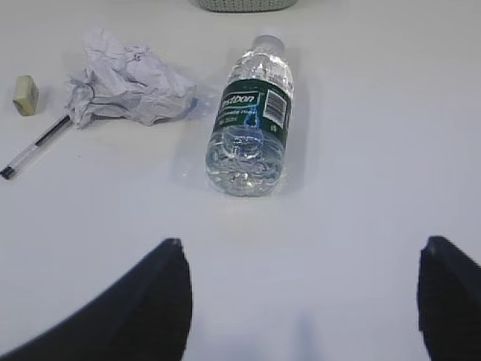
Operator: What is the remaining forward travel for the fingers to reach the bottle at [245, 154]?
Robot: It's 227 mm.
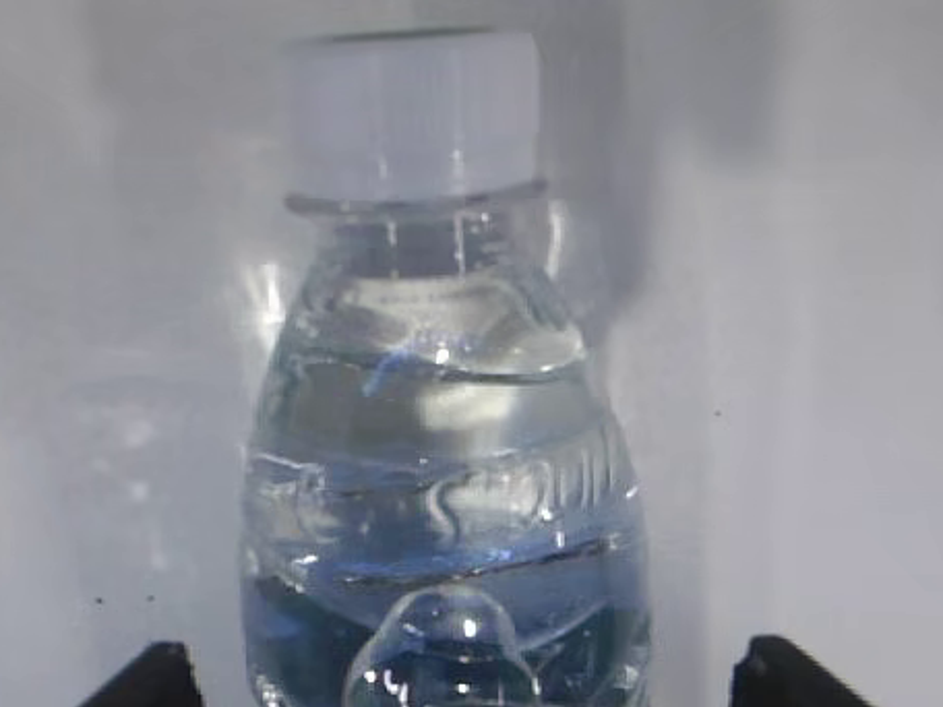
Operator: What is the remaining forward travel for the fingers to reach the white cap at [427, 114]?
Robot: It's 64 mm.
